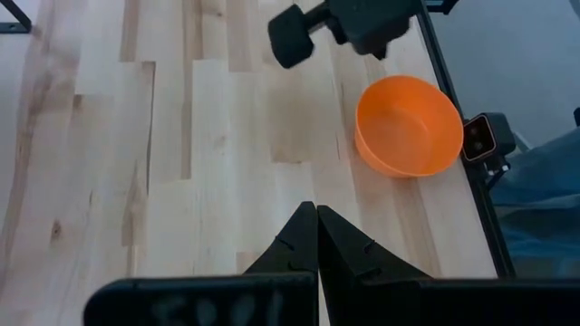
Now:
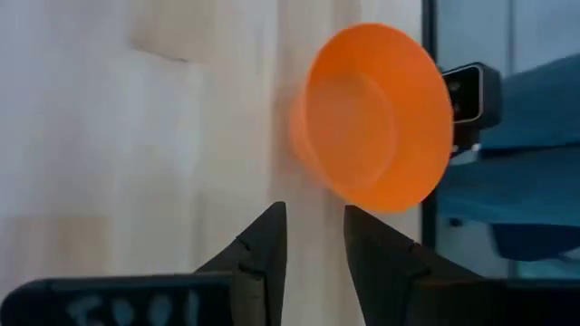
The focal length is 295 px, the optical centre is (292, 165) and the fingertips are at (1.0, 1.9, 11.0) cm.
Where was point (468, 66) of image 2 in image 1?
[478, 116]
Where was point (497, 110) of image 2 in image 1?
[510, 141]
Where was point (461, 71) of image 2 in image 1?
[475, 121]
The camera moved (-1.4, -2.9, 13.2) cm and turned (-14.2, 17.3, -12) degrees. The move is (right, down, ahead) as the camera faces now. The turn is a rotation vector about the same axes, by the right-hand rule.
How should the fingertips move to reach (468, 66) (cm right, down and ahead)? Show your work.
Same point in image 1: (478, 116)
Lens distortion: small
Corrected for the turn = (478, 116) rotated by (14.2, -17.3, 12) degrees = (390, 77)
Parallax in x = 390 - 468 = -78 px
Pixels from centre = 390 - 292 = 98 px
Depth = (focal length * move right - pixels from centre * move ahead) / parallax = (295 * (-1.4) - 98 * 13.2) / (-78) = (-413 - 1293.6) / (-78) = -1706.6 / (-78) = 21.9 cm
Right of the camera = (x - centre x) * depth / focal length = (468 - 292) * 21.9 / 295 = 13.1 cm
Down from the camera = (y - centre y) * depth / focal length = (66 - 165) * 21.9 / 295 = -7.3 cm
Offset = (right, down, depth) - fingertips = (13.1, -7.3, 21.9) - (1.0, 1.9, 11.0) = (12.1, -9.2, 10.9) cm
If I closed now, would that point be between the fingertips? no
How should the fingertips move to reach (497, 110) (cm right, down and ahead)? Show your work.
Same point in image 1: (510, 141)
Lens distortion: small
Corrected for the turn = (510, 141) rotated by (14.2, -17.3, 12) degrees = (406, 107)
Parallax in x = 406 - 497 = -91 px
Pixels from centre = 406 - 292 = 114 px
Depth = (focal length * move right - pixels from centre * move ahead) / parallax = (295 * (-1.4) - 114 * 13.2) / (-91) = (-413 - 1504.8) / (-91) = -1917.8 / (-91) = 21.1 cm
Right of the camera ≈ 14.9 cm
Down from the camera ≈ -4.0 cm
Offset = (right, down, depth) - fingertips = (14.9, -4.0, 21.1) - (1.0, 1.9, 11.0) = (13.9, -5.9, 10.1) cm
If I closed now, would that point be between the fingertips? no
